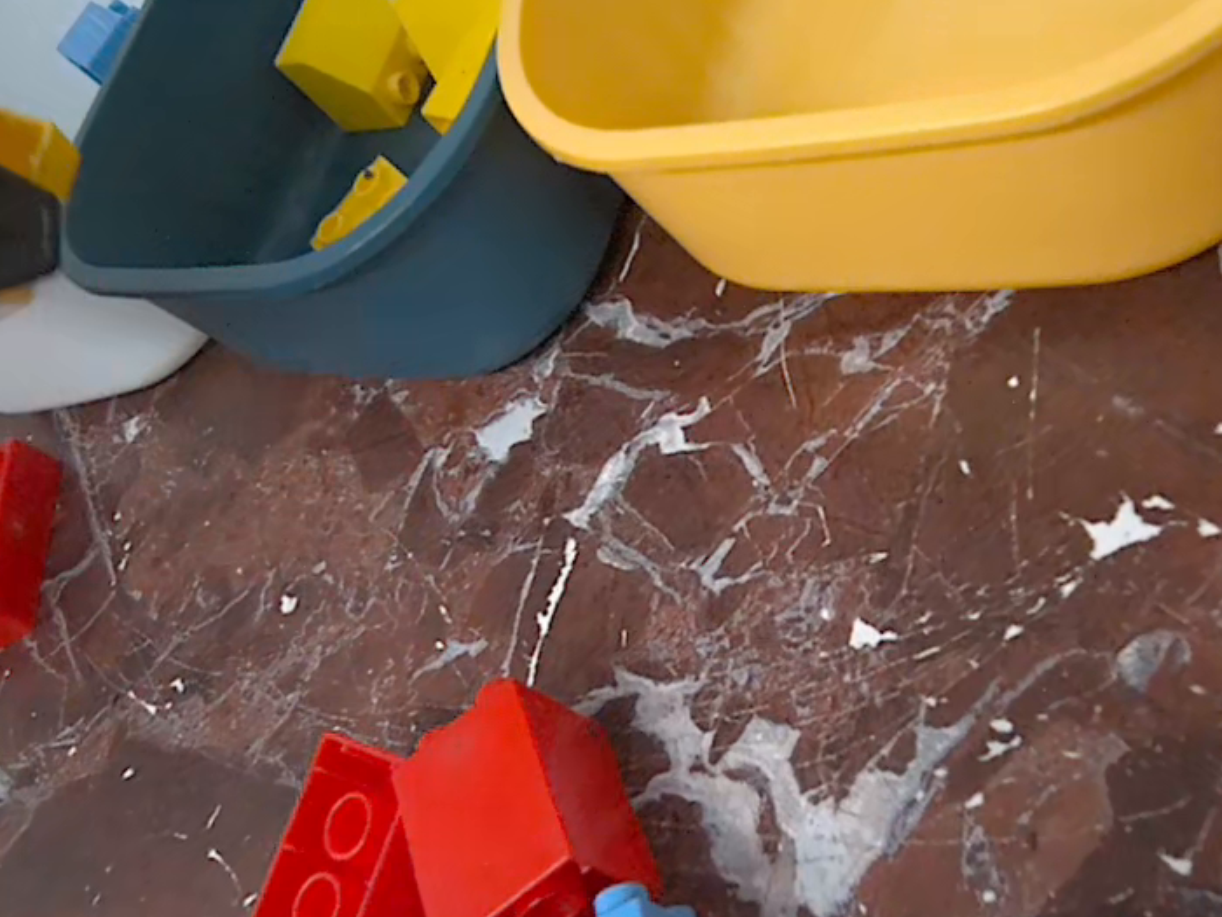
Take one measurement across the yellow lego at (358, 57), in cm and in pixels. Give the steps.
Real size ≈ 4.5 cm
Edges: (302, 3), (413, 110)
Size in pixels = √((413 - 302)² + (110 - 3)²) = 154 px
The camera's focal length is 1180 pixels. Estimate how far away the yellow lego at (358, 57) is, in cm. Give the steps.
Distance from the camera = focal length · real size / size in pixels = 1180 · 4.5 / 154 = 34.5 cm
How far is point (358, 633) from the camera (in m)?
0.30
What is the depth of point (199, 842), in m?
0.30
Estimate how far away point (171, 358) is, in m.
0.38
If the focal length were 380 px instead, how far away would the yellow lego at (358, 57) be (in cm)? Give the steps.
Distance from the camera = focal length · real size / size in pixels = 380 · 4.5 / 154 = 11.1 cm
